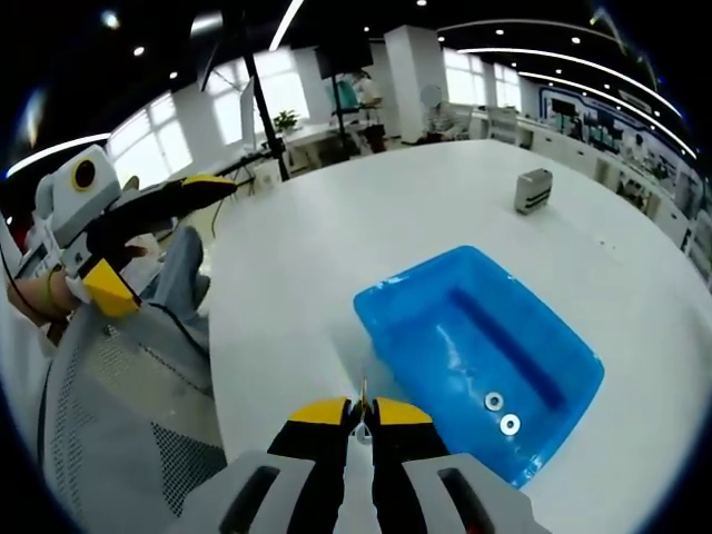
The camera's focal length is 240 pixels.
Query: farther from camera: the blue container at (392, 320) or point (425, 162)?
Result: point (425, 162)
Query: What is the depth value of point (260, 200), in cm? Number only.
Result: 53.1
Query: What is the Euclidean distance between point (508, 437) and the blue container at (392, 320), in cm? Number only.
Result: 13.8
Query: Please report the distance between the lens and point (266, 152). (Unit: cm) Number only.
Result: 62.5
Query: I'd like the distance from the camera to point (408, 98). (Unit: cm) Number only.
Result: 290.2
